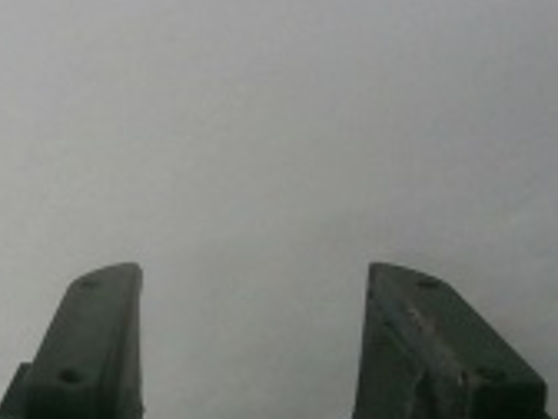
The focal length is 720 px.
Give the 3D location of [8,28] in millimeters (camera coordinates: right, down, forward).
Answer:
(-77, -51, 201)

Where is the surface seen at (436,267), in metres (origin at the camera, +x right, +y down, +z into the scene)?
(0.025, 0.010, 0.120)

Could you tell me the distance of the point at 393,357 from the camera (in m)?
0.086

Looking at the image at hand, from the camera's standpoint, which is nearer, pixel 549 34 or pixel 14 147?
pixel 549 34

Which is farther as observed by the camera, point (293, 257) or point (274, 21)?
point (274, 21)

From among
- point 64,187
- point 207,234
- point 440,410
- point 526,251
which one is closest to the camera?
point 440,410

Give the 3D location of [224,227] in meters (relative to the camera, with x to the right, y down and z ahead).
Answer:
(-0.011, 0.004, 0.140)

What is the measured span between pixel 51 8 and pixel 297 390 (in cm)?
13.2

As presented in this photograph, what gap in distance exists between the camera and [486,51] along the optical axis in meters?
0.134

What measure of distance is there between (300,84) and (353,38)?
0.013 metres

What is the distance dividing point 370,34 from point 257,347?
0.064 m

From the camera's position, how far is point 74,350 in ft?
0.246

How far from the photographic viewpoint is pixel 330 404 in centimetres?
11.6

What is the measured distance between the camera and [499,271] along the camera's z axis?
0.379 ft

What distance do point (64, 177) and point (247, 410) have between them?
0.075 meters

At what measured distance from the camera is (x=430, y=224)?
12.4 centimetres

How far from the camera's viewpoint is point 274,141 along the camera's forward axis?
0.144m

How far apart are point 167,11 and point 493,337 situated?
0.407ft

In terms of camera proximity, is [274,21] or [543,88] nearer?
[543,88]

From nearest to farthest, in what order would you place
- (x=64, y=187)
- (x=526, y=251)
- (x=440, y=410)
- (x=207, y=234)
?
1. (x=440, y=410)
2. (x=526, y=251)
3. (x=207, y=234)
4. (x=64, y=187)

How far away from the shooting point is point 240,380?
124 millimetres

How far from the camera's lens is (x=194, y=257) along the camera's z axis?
0.458 feet
